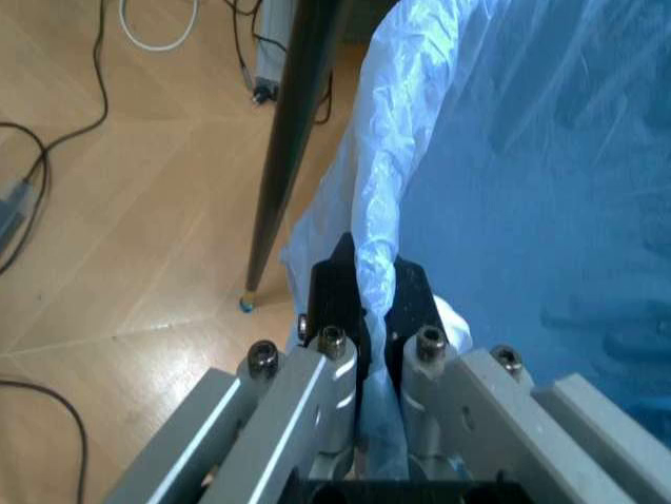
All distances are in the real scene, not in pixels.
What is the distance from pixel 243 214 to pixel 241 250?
73mm

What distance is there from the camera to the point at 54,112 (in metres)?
0.813

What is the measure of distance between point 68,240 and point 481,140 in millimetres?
880

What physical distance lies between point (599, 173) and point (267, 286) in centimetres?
73.9

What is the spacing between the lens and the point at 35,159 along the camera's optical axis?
0.777 metres

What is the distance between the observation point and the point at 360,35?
1.089m

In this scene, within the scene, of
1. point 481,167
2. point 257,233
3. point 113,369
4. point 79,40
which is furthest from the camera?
point 79,40

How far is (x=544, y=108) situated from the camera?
181mm

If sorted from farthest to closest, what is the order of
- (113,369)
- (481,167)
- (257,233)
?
(113,369) > (257,233) > (481,167)

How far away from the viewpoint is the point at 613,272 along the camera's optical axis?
199 millimetres

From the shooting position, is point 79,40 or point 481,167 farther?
point 79,40

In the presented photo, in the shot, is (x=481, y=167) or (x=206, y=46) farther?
(x=206, y=46)

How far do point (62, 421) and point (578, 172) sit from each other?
881mm

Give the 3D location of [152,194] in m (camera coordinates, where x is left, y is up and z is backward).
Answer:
(0.445, 0.105, -0.827)

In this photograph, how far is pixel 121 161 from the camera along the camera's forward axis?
82.7cm

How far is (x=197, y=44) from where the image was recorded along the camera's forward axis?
958mm

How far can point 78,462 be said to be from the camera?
0.664 meters

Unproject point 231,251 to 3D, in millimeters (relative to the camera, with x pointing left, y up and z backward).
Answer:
(257, 2, -844)

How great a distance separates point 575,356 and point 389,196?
7.11 inches

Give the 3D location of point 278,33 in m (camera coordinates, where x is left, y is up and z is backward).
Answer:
(0.163, 0.473, -0.981)

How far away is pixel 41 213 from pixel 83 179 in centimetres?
9.9

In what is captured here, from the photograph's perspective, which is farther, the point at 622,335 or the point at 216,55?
the point at 216,55

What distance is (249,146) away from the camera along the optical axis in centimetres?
92.6
